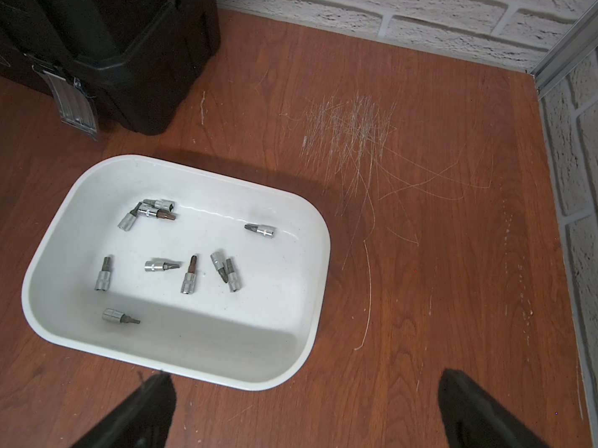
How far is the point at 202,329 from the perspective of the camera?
0.289m

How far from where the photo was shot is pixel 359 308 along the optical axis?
310 millimetres

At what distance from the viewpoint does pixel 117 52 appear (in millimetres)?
262

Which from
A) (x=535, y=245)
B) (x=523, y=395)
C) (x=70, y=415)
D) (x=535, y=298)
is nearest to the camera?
(x=70, y=415)

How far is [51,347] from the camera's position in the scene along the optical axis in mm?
279

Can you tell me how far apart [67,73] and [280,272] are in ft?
0.908

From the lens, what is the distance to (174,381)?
0.904ft

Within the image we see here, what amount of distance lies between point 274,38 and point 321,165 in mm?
215

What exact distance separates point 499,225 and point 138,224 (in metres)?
0.439

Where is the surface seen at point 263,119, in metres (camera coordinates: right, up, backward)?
(-0.047, 0.130, -0.383)

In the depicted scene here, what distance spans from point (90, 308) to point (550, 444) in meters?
0.484

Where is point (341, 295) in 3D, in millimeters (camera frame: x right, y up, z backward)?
(47, -75, -314)

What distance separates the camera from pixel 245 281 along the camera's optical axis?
309mm

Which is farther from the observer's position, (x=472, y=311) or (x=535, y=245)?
(x=535, y=245)

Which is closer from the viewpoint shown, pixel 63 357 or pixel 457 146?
pixel 63 357

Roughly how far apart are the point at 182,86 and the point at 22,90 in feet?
0.659

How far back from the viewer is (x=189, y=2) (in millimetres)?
310

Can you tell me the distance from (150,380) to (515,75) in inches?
23.36

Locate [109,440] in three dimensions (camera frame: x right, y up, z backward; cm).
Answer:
(-4.5, -4.8, -6.8)

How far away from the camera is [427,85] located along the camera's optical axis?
1.393ft

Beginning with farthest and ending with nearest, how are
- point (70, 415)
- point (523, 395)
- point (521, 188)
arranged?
point (521, 188) → point (523, 395) → point (70, 415)

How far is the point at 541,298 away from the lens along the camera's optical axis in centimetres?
32.7

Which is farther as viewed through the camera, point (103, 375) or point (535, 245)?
point (535, 245)
